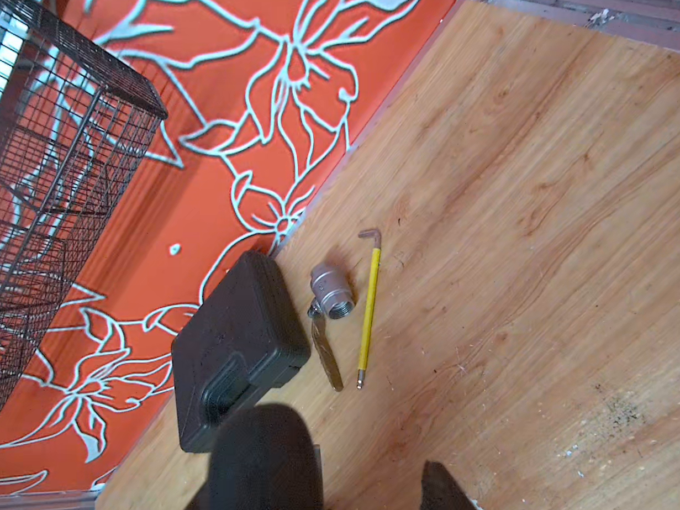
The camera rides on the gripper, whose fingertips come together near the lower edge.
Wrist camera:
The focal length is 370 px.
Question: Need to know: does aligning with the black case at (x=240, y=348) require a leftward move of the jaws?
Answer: yes

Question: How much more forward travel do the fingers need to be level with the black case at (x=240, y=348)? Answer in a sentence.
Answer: The gripper's remaining advance to be level with the black case at (x=240, y=348) is 34.7 centimeters.

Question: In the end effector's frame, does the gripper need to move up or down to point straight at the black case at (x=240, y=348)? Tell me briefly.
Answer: Move down.

